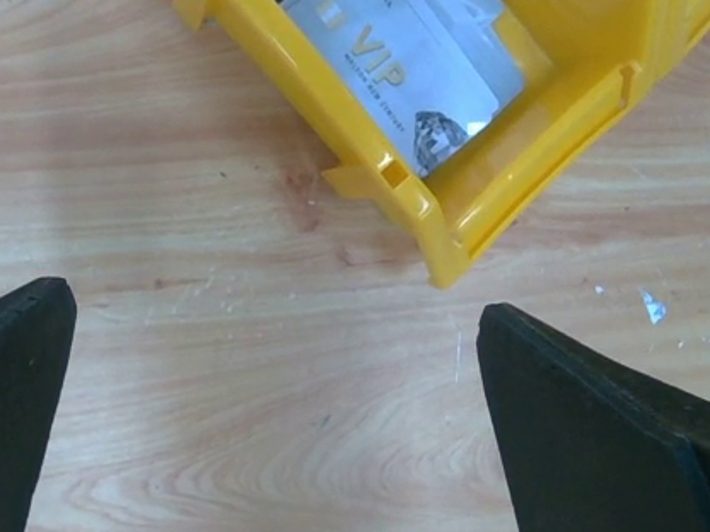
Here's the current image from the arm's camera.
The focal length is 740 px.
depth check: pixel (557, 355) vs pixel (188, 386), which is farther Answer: The more distant is pixel (188, 386).
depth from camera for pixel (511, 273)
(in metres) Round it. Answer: Somewhere near 0.33 m.
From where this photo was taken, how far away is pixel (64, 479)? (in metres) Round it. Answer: 0.28 m from the camera.
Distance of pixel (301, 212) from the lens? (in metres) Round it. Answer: Close to 0.30 m.
